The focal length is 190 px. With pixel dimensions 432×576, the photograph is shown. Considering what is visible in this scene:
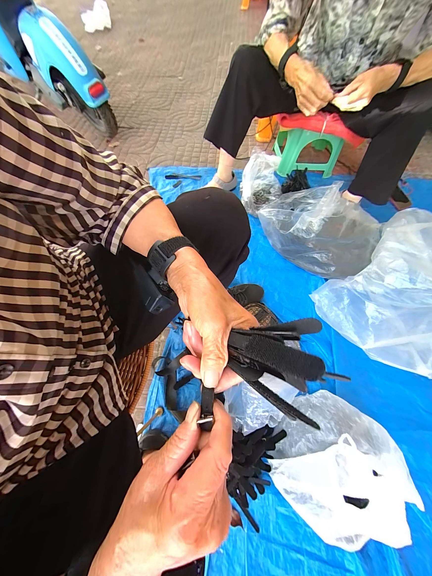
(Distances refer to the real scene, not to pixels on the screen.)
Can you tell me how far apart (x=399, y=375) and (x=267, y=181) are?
85.3 centimetres

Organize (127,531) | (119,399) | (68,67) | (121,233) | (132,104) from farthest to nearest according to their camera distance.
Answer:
(132,104) → (68,67) → (119,399) → (121,233) → (127,531)

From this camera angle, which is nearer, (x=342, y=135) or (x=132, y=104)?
(x=342, y=135)

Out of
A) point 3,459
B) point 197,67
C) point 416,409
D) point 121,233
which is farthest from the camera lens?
point 197,67

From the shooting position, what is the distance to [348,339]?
620mm

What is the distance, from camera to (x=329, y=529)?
0.407m

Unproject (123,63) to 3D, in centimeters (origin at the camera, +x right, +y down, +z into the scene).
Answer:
(-70.3, -171.0, 147.2)

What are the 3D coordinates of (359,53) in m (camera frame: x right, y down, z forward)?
(0.389, -0.634, 0.522)

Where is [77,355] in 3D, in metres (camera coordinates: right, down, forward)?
(-0.172, 0.084, 0.240)

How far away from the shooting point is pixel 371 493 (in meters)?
0.412

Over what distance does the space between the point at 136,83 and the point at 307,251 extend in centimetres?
172.8

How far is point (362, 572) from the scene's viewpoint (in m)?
0.437

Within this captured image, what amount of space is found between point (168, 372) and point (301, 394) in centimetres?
41.4

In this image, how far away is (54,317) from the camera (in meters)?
0.196

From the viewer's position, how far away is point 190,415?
0.538 ft

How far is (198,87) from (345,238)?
4.443 feet

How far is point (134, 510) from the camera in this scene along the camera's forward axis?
0.447ft

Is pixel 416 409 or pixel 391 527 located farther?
pixel 416 409

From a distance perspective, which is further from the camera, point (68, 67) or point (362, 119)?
point (68, 67)

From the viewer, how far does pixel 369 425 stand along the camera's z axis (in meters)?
0.514

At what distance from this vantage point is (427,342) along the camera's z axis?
1.939ft

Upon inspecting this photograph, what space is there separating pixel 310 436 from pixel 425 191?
1.126m

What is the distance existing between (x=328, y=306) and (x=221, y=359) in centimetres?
59.6
